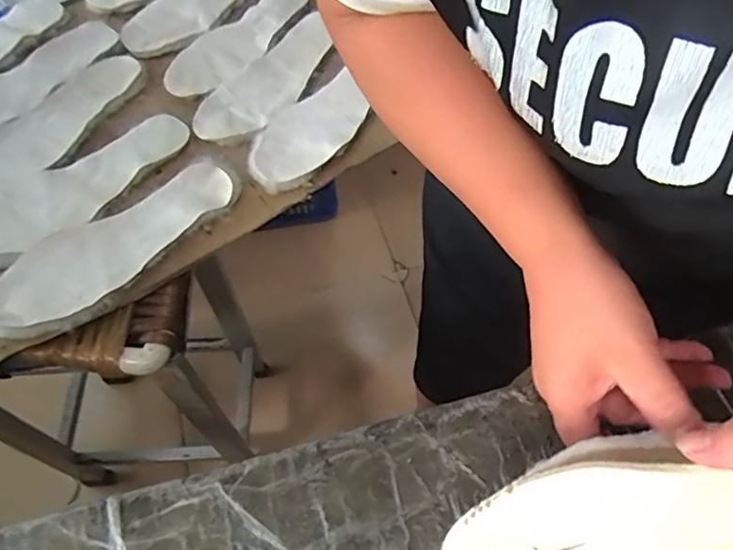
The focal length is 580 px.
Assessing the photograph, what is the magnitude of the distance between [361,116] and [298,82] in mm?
101

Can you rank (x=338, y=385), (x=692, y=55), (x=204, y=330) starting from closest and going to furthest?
(x=692, y=55) → (x=204, y=330) → (x=338, y=385)

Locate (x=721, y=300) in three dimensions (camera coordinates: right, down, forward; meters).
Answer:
(0.235, 0.017, 0.372)

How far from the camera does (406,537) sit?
0.314m

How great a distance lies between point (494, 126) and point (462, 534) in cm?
21.1

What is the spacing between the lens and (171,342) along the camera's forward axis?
0.597 metres

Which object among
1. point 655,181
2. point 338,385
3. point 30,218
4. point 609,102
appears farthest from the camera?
point 338,385

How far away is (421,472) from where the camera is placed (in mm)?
330

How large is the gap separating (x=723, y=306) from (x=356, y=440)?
0.256 metres

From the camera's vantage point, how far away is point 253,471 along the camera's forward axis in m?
0.331

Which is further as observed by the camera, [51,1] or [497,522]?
[51,1]

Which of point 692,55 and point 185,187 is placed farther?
point 185,187

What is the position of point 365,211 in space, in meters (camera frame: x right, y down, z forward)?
(-0.001, -0.144, 1.327)

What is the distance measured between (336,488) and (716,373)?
0.223m

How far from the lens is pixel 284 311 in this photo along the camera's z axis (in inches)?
47.38

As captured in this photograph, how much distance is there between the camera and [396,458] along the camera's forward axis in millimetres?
333

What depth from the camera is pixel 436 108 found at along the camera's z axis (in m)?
0.327

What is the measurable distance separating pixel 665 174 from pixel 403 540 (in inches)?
9.00

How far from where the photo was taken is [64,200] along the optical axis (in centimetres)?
63.2

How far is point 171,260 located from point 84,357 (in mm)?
124

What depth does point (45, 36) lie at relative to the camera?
78.8 centimetres

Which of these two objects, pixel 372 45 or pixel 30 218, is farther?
pixel 30 218

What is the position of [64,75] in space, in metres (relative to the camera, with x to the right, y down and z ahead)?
(-0.362, -0.240, 0.718)
